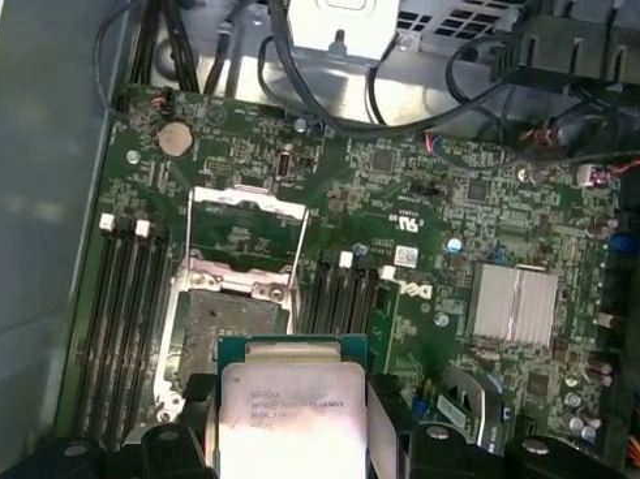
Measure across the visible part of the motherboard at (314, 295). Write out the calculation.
Physical size ≈ 30.2 cm
Endpoints: (85, 260), (595, 338)
Size in pixels = √((595 − 85)² + (338 − 260)²) = 516 px
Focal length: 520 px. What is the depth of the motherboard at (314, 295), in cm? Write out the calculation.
Depth = focal length × physical size ÷ size in pixels = 520 × 30.2 ÷ 516 = 30.4 cm
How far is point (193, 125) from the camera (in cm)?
30.8
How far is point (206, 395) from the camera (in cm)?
13.7
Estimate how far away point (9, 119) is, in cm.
18.5
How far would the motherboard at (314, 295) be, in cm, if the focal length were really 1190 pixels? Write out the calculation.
Depth = focal length × physical size ÷ size in pixels = 1190 × 30.2 ÷ 516 = 69.6 cm
